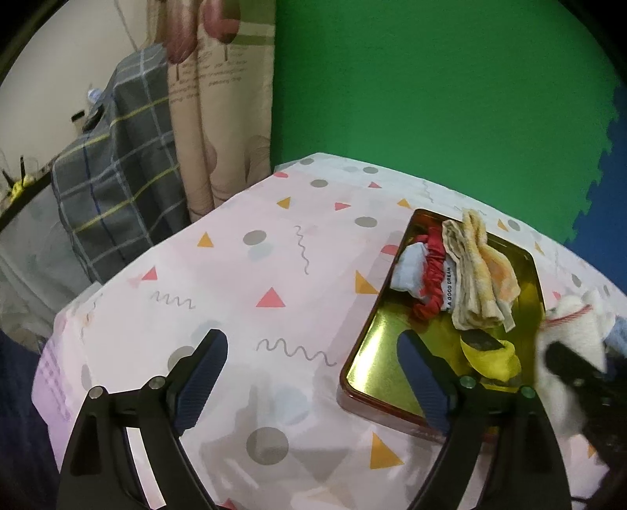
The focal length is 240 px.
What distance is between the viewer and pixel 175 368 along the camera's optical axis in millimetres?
76

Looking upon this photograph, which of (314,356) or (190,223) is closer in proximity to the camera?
(314,356)

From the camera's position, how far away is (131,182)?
470 mm

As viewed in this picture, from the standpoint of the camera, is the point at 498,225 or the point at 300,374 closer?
the point at 300,374

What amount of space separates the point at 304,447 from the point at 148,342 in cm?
18.2

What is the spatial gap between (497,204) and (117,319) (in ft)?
2.143

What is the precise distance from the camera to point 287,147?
60.8 centimetres

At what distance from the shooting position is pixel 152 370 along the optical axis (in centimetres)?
17.8

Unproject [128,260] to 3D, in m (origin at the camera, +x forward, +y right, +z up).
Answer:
(0.550, -0.529, 0.018)

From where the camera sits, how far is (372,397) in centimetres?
13.2

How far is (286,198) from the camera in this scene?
383 millimetres

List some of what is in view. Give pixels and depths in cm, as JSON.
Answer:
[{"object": "plaid fabric", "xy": [117, 176], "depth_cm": 42.3}, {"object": "red scrunchie", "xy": [433, 274], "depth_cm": 22.5}, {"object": "patterned curtain", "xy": [219, 117], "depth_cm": 35.5}, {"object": "folded cream-and-orange towel", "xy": [484, 274], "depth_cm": 18.3}, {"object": "pale blue cloth", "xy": [409, 270], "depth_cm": 22.4}, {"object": "gold tray", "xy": [364, 377], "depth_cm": 18.2}]

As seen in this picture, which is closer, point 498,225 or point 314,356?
point 314,356

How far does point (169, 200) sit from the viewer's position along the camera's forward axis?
0.625 m

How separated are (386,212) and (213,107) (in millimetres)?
353

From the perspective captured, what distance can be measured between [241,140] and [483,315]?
498 millimetres

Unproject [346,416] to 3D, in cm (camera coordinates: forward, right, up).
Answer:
(16.0, 2.7, -11.6)

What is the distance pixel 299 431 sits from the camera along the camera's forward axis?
0.153m
